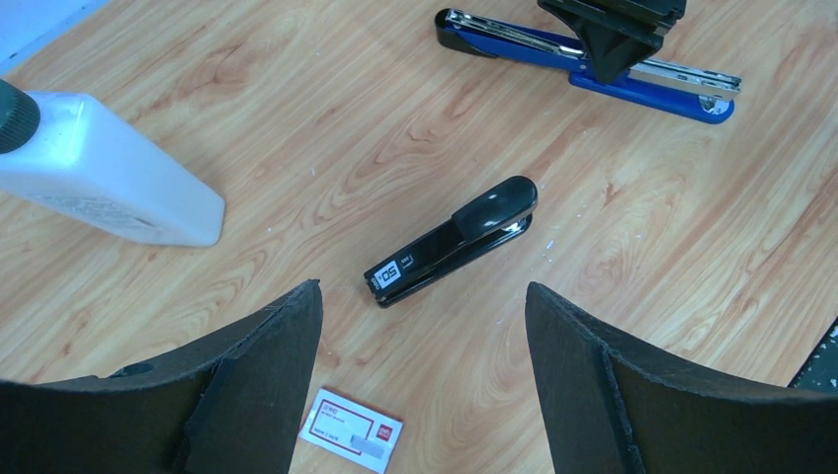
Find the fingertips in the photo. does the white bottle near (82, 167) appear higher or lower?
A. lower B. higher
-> B
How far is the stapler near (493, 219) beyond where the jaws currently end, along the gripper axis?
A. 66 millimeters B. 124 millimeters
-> B
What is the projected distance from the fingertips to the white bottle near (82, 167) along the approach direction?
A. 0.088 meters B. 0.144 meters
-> A
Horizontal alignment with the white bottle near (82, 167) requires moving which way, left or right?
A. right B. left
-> B
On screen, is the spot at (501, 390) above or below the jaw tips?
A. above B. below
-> B
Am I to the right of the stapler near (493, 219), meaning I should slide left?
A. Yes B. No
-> B
